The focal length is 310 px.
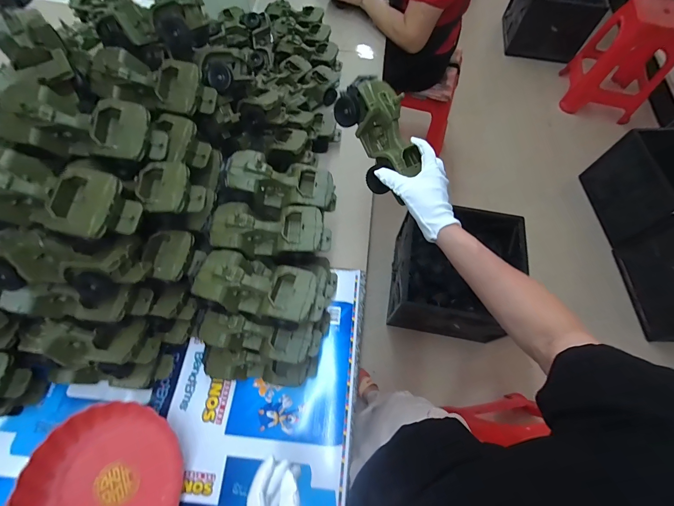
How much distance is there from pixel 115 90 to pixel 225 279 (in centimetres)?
35.0

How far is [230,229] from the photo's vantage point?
18.80 inches

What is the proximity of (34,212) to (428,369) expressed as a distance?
1276 mm

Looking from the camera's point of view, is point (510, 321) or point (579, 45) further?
point (579, 45)

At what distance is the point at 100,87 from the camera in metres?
0.489

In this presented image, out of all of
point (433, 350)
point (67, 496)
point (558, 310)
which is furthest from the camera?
point (433, 350)

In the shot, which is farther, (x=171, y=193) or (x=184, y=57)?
(x=184, y=57)

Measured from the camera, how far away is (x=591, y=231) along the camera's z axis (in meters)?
1.496

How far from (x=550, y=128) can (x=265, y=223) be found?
5.379 feet

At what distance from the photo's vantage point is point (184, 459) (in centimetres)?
51.4

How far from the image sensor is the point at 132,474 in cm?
51.2

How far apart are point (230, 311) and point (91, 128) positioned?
0.301 metres

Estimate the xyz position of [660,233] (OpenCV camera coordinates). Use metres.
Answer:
(1.243, -0.076, 1.199)

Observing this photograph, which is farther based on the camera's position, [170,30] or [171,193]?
[170,30]

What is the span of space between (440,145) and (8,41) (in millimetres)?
1386

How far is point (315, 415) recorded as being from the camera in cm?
55.5

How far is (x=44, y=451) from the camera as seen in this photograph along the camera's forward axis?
0.491 m

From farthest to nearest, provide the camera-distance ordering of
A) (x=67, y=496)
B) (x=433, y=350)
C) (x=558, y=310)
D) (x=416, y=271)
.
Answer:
(x=433, y=350), (x=416, y=271), (x=67, y=496), (x=558, y=310)

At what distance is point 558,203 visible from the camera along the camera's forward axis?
1.439 metres

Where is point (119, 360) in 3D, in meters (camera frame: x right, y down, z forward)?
(-0.319, 0.158, 0.459)

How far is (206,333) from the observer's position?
1.610ft

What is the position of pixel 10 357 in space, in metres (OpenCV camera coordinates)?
(-0.501, 0.161, 0.480)

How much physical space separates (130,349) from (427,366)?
1107 mm
